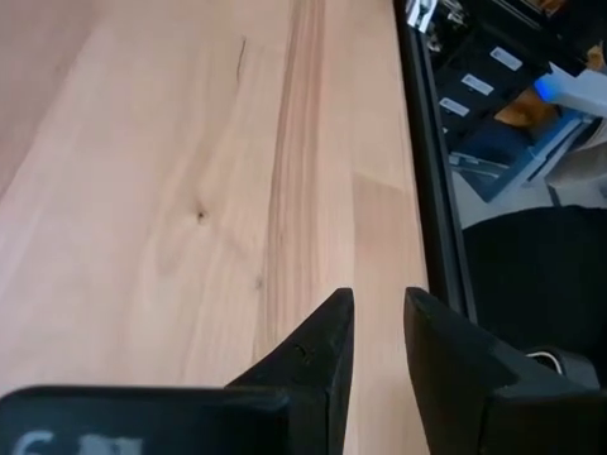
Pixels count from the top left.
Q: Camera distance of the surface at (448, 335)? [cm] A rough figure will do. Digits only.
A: 7
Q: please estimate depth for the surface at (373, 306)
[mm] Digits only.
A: 198
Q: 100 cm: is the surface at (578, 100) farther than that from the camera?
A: No
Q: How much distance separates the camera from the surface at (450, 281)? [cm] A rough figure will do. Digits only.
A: 23
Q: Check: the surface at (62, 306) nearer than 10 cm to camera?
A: No
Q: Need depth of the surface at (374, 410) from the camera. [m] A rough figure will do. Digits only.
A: 0.17
